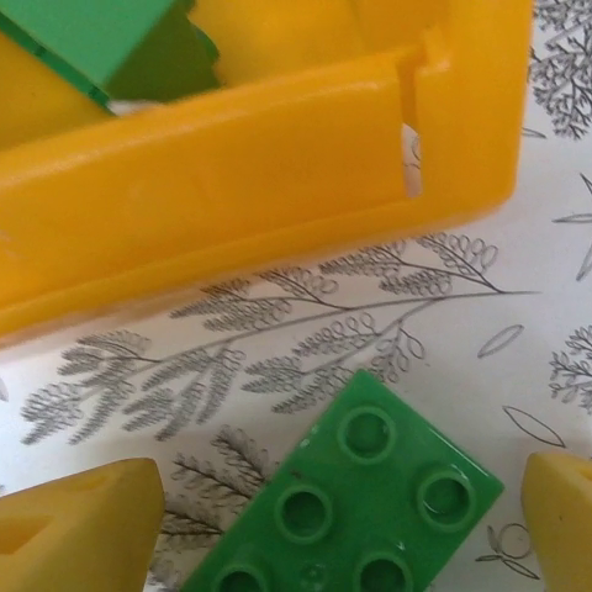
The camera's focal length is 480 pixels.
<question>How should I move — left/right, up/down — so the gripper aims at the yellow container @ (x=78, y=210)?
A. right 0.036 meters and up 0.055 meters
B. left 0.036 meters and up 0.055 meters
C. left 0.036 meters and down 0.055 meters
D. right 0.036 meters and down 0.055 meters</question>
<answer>B</answer>
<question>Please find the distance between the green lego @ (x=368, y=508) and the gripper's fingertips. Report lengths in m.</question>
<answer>0.015 meters.</answer>
